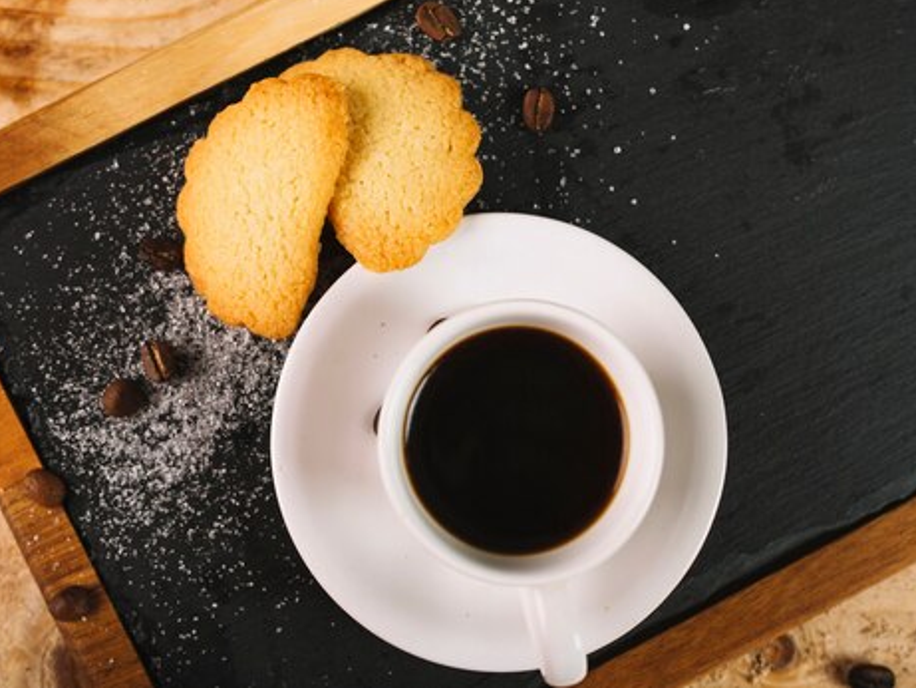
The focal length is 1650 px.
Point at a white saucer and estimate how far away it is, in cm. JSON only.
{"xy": [350, 456], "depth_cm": 43.5}
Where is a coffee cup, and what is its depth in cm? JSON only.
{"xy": [525, 456], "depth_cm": 43.6}
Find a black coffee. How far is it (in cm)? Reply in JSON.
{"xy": [515, 440], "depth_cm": 43.7}
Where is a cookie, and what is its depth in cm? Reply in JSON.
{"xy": [263, 201], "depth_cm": 42.8}
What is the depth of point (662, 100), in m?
0.46
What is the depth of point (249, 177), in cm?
43.1
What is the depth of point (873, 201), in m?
0.47
